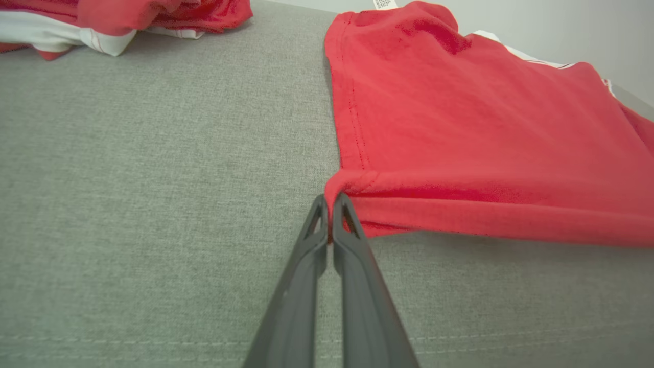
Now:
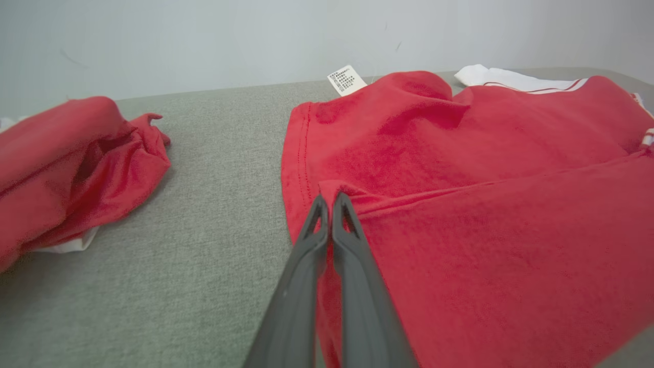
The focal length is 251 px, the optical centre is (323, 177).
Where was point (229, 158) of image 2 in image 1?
[289, 27]
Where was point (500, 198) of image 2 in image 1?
[463, 82]
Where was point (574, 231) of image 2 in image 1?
[504, 109]
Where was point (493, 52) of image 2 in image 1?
[519, 45]
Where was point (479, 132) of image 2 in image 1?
[469, 61]
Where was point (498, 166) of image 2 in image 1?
[472, 75]
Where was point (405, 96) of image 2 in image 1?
[422, 13]
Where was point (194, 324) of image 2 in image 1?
[262, 80]
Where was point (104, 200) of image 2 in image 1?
[214, 15]
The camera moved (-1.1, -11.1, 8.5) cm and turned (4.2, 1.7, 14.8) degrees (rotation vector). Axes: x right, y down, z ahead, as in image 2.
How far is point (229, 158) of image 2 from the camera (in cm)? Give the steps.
Match in image 1: (289, 27)
Lens distortion: small
Without the rotation = (289, 27) rotated by (-4.2, -1.7, -14.8) degrees = (249, 64)
Shift in y = 64 - 158 = -94 px
Pixels from centre = 64 - 177 = -113 px
Depth = (focal length * move down - pixels from centre * move ahead) / shift = (251 * (-11.1) - (-113) * 8.5) / (-94) = (-2786.1 - (-960.5)) / (-94) = -1825.6 / (-94) = 19.4 cm
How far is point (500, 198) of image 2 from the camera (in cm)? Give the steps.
Match in image 1: (463, 82)
Lens distortion: small
Without the rotation = (463, 82) rotated by (-4.2, -1.7, -14.8) degrees = (424, 74)
Shift in y = 74 - 198 = -124 px
Pixels from centre = 74 - 177 = -103 px
Depth = (focal length * move down - pixels from centre * move ahead) / shift = (251 * (-11.1) - (-103) * 8.5) / (-124) = (-2786.1 - (-875.5)) / (-124) = -1910.6 / (-124) = 15.4 cm
